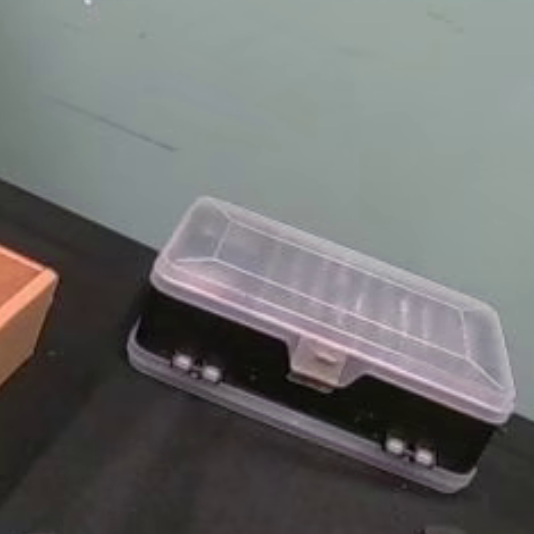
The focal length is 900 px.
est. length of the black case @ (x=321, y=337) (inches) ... 6
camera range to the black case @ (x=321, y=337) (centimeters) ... 36
